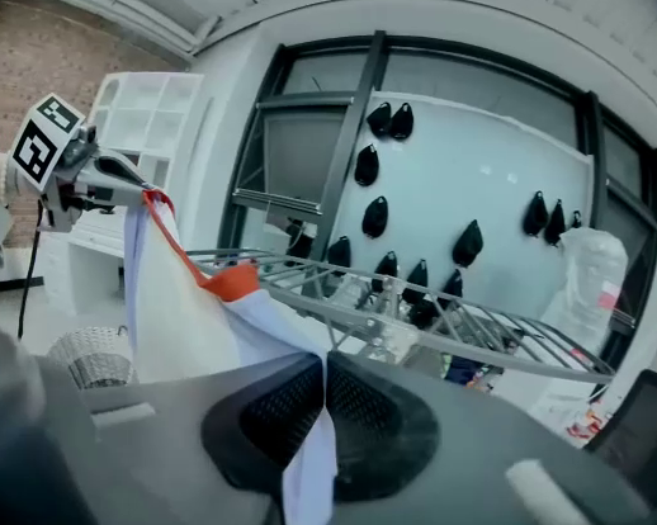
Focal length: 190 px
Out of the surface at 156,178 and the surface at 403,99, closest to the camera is the surface at 403,99.
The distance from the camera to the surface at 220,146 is 1203 millimeters.
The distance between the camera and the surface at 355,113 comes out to 1004 millimeters.
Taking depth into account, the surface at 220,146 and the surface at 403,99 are 1351 millimeters apart.
